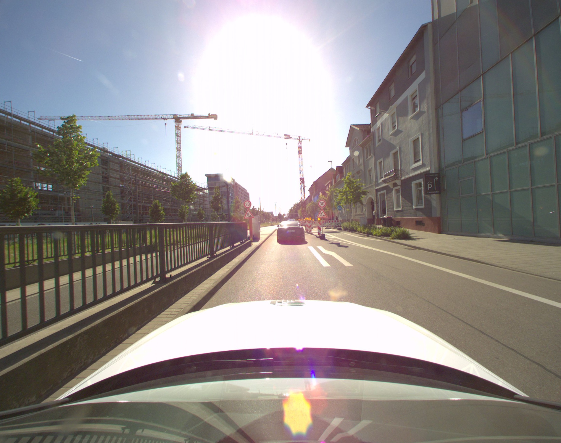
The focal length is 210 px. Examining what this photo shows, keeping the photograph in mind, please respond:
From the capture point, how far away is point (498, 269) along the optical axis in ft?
19.9

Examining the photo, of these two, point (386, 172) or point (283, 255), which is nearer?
point (283, 255)

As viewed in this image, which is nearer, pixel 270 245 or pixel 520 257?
pixel 520 257

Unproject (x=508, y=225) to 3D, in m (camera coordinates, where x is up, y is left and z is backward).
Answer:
(-0.28, -11.55, -10.80)

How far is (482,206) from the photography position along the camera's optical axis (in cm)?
1217

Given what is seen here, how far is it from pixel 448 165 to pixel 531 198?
5.57 m

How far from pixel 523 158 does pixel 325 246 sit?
10195mm

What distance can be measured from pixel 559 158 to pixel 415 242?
6287 mm

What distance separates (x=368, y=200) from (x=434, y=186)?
14.1 m

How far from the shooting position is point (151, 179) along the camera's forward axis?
7479 cm

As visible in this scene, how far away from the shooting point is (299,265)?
22.9 feet

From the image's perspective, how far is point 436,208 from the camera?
15543 millimetres

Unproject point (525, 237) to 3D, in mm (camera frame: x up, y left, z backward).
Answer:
(-827, -11519, -10046)

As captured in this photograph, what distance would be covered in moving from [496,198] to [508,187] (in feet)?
2.52

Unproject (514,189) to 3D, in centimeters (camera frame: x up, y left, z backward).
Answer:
(149, -1144, -1045)

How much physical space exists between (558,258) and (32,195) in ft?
115

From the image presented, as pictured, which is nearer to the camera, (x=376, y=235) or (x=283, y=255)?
(x=283, y=255)

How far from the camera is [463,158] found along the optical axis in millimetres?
13281

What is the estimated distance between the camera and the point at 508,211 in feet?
35.3

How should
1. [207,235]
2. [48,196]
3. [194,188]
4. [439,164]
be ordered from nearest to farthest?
1. [207,235]
2. [439,164]
3. [194,188]
4. [48,196]

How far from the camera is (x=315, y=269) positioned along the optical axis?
6.47 metres

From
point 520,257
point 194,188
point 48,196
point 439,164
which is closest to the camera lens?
point 520,257

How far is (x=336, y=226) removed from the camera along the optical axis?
30.5 m
